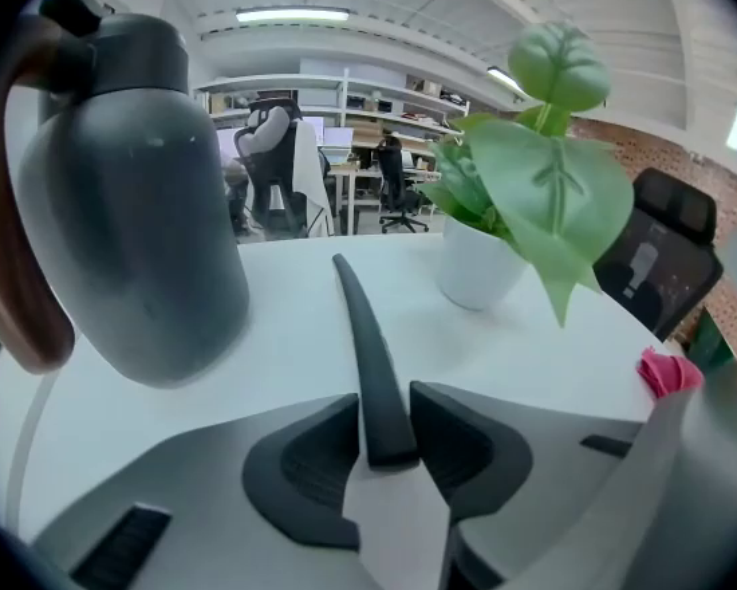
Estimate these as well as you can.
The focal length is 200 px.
### Estimate the distance between the camera and the point at (484, 211). I need it in centimeters.
Around 15.0 cm.

### the point at (540, 393) further from lens than the point at (408, 298)
Yes or no?
No.

### how much deeper in the frame is the point at (355, 225) than the point at (300, 150)
I need it in centimeters.
Around 121.7 cm.

### What distance separates the point at (264, 152) from the point at (355, 225) in centimeters?
Around 134.9 cm.

### Which is farther away in this picture, the point at (347, 354) or the point at (264, 152)?
The point at (264, 152).

